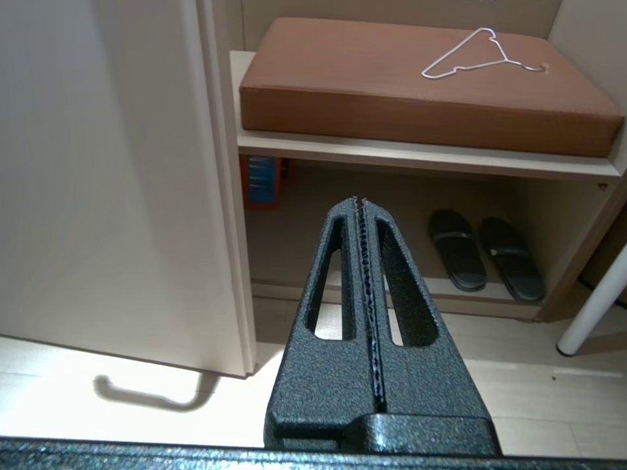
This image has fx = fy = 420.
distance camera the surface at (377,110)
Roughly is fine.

76 cm

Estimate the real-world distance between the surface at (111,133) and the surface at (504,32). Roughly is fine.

98 cm

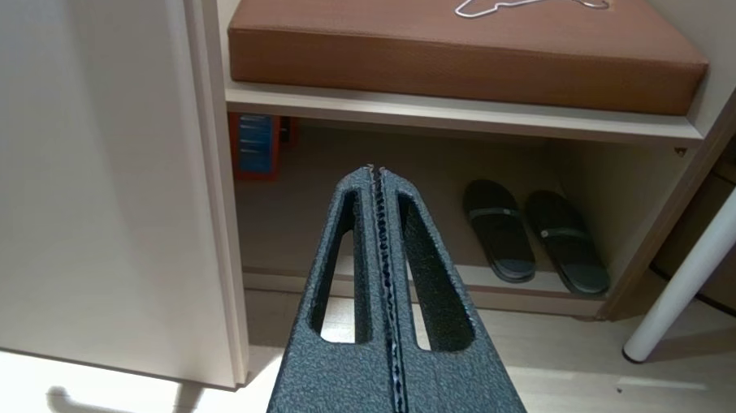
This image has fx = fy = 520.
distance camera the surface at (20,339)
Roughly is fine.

83 cm

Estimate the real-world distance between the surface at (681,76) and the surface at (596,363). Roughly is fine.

51 cm

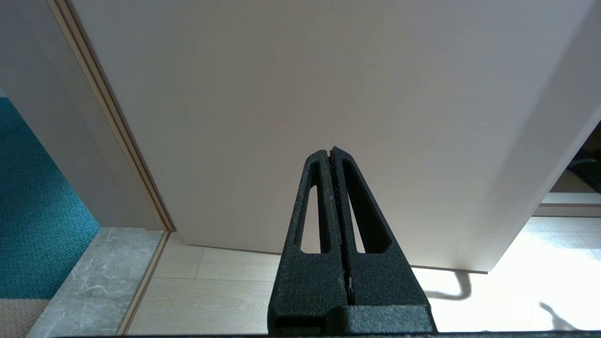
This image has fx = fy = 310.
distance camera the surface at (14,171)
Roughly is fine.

122 cm

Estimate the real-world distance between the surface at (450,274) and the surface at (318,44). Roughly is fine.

75 cm

